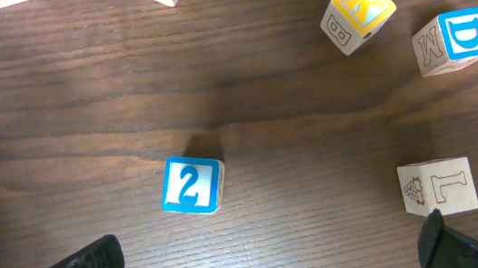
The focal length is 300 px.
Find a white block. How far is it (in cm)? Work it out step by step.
Location: (436, 182)
Edge pixels: (432, 161), (443, 214)
Size in pixels = sqrt((443 - 432)**2 + (214 - 161)**2) = 54 px
True size ~ 3.1 cm
Distance = focal length * true size / size in pixels = 300 * 3.1 / 54 = 17.2 cm
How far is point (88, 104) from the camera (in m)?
0.195
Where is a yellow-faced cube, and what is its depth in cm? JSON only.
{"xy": [362, 7], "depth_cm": 17.8}
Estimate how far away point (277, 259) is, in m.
0.190
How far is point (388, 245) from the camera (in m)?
0.194
